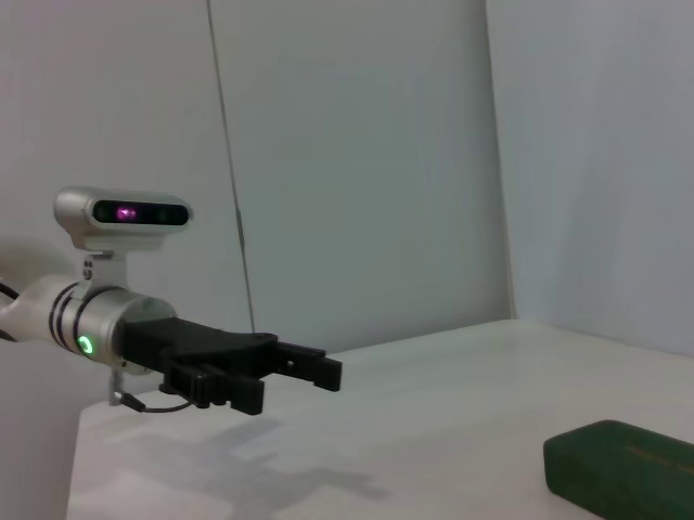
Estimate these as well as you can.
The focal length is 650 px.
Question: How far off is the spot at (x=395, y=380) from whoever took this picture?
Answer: It's 0.708 meters away.

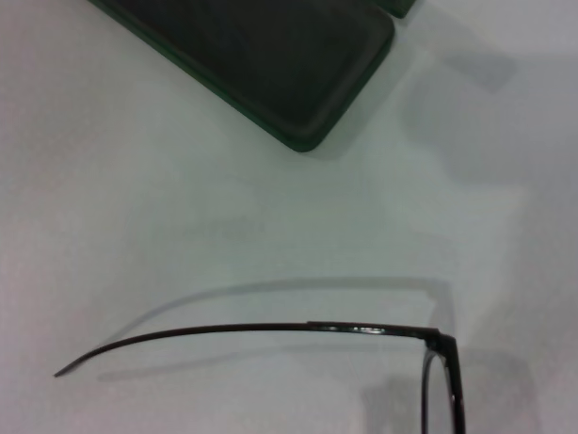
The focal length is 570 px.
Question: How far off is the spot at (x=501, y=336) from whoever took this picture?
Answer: It's 0.208 meters away.

